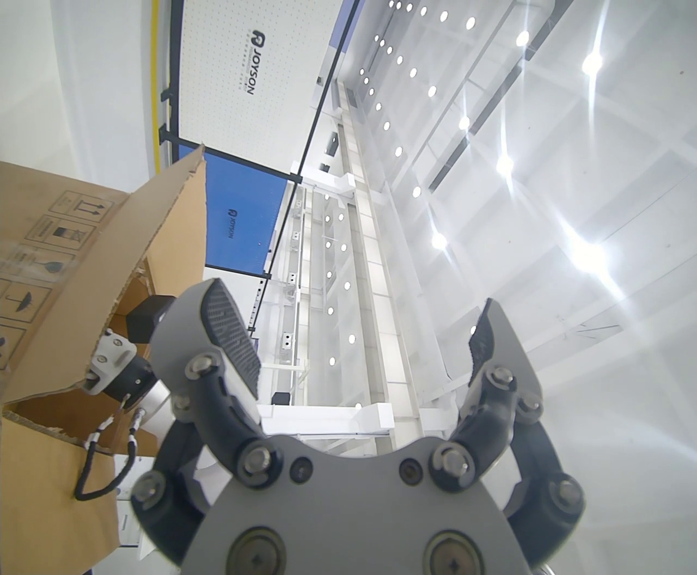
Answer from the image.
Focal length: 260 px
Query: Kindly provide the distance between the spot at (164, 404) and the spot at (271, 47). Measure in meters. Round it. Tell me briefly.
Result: It comes to 2.3 m.
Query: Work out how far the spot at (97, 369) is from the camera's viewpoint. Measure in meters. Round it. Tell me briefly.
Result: About 0.3 m from the camera.
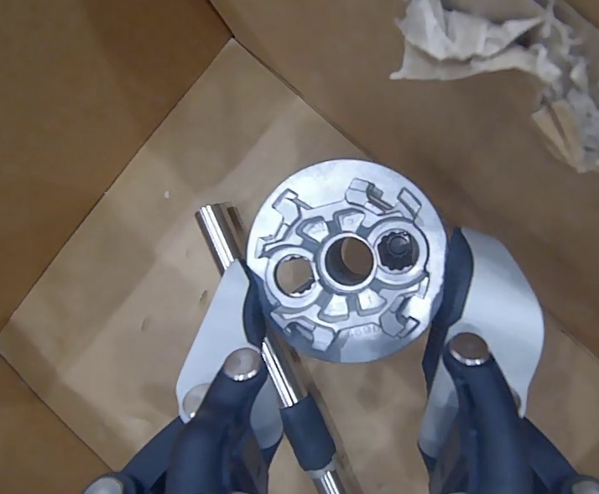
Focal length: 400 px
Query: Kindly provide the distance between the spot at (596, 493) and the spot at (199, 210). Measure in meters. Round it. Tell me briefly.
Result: It comes to 0.2 m.
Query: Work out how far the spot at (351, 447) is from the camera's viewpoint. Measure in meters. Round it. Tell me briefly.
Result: About 0.2 m from the camera.
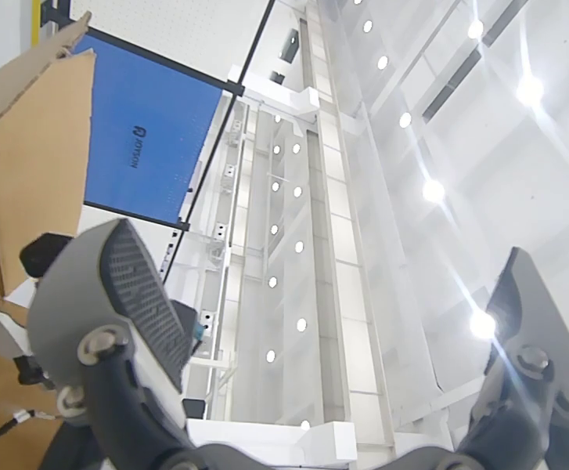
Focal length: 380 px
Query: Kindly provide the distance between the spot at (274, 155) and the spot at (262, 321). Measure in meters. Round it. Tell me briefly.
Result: It comes to 3.8 m.
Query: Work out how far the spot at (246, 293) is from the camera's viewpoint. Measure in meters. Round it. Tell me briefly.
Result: About 7.6 m from the camera.
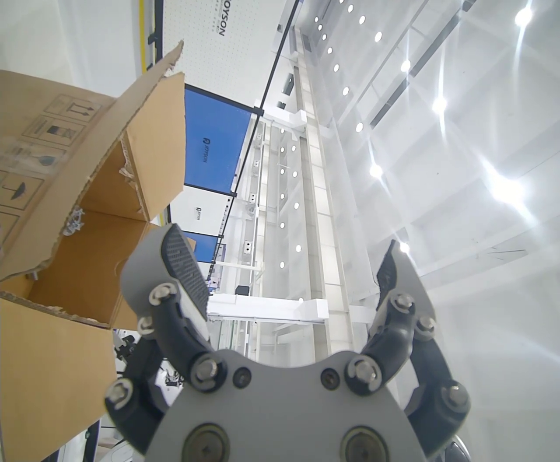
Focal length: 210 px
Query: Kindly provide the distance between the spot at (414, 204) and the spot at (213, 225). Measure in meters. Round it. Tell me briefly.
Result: It comes to 4.0 m.
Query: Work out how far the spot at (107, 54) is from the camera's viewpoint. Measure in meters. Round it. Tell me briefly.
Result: About 1.3 m from the camera.
